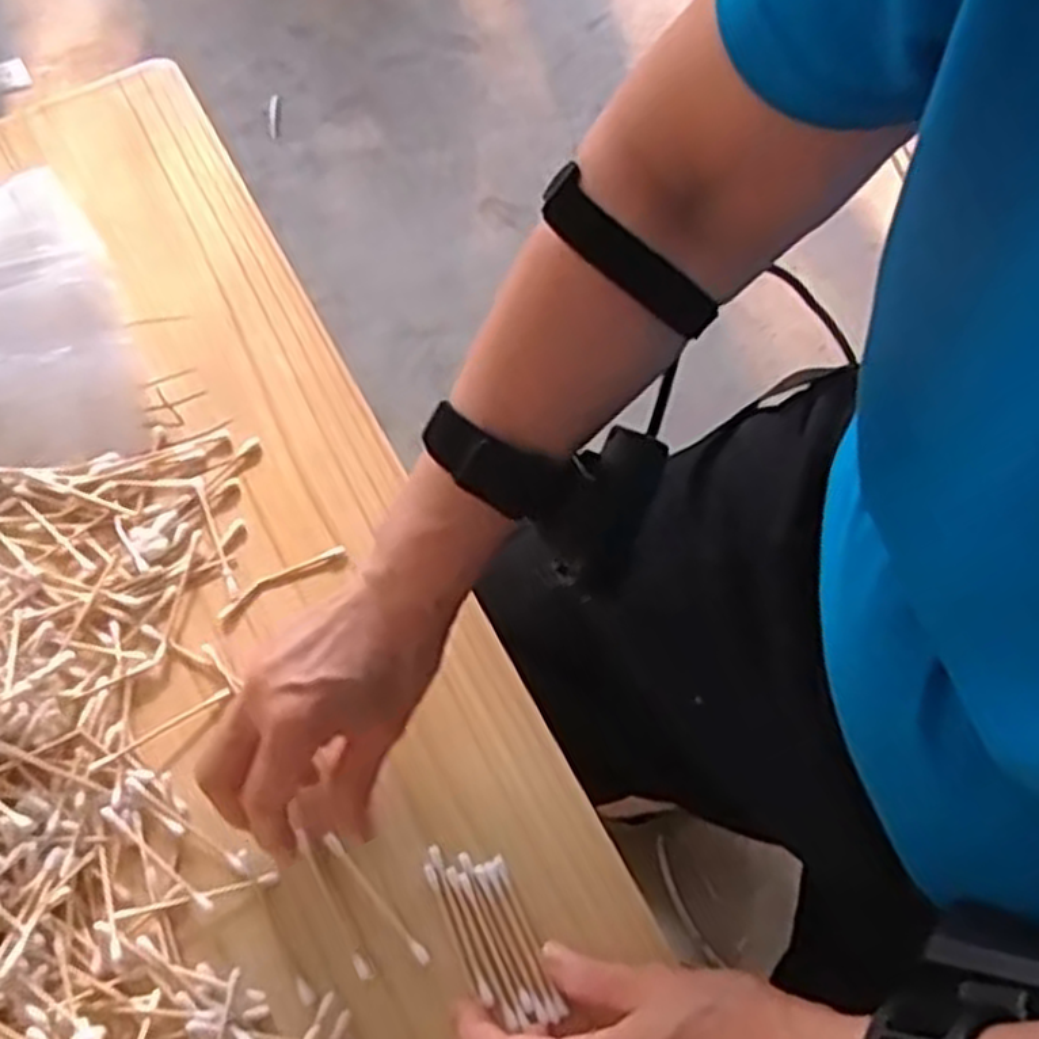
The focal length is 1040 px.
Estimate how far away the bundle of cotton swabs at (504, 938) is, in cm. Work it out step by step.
Opposite edges: (437, 845), (519, 1032)
Physical size ~ 8.9 cm
Apparent size = sqrt((519 - 437)**2 + (1032 - 845)**2) = 204 px
Depth = focal length * physical size / apparent size = 1040 * 8.9 / 204 = 45.4 cm
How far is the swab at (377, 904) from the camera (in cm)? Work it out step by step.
Opposite edges: (326, 835), (429, 964)
Physical size ~ 7.3 cm
Apparent size = sqrt((429 - 326)**2 + (964 - 835)**2) = 165 px
Depth = focal length * physical size / apparent size = 1040 * 7.3 / 165 = 46.0 cm
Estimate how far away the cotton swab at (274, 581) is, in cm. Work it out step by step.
Opposite edges: (217, 616), (344, 547)
Physical size ~ 7.5 cm
Apparent size = sqrt((344 - 217)**2 + (616 - 547)**2) = 145 px
Depth = focal length * physical size / apparent size = 1040 * 7.5 / 145 = 53.8 cm
